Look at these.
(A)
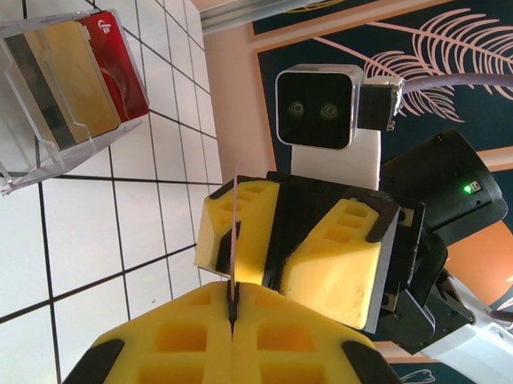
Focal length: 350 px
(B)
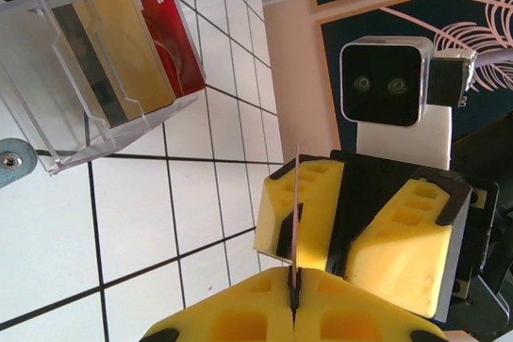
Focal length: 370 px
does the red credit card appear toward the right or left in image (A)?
Left
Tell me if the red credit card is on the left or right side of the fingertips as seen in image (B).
Left
